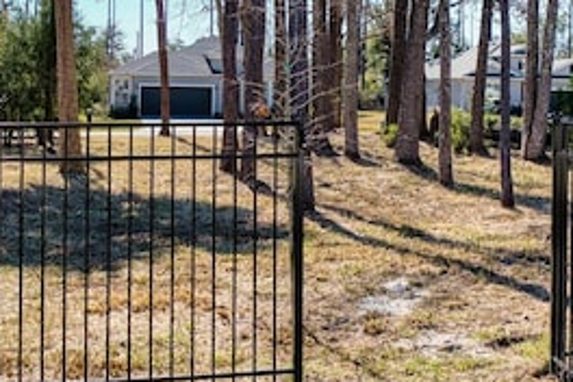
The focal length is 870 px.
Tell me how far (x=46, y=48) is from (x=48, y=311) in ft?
33.1

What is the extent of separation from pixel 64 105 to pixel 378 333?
8.09 meters

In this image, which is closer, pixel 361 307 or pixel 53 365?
pixel 53 365

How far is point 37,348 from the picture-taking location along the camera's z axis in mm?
5592

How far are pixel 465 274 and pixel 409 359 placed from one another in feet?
8.23

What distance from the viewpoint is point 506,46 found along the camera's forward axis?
12.1 m

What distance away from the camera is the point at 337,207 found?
11.1 metres

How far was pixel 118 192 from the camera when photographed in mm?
11959

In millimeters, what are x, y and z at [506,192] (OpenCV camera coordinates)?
(2909, 15, 11267)

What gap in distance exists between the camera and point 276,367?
486 cm

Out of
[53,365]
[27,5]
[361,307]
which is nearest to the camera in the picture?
[53,365]

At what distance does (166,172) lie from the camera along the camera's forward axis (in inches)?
534

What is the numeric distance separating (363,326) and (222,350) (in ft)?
3.18

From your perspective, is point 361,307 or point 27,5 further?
point 27,5

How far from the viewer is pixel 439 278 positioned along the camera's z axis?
23.8 ft

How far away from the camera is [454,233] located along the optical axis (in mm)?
9402

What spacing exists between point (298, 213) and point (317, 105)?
567 inches

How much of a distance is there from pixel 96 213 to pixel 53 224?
23.9 inches

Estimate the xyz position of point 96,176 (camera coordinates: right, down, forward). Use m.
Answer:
(-2.76, -0.22, 13.30)

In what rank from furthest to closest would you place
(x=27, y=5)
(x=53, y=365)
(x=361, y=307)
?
(x=27, y=5)
(x=361, y=307)
(x=53, y=365)

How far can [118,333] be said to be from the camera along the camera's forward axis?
5.87 meters

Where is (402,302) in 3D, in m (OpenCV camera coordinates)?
(0.87, 0.83, 6.45)
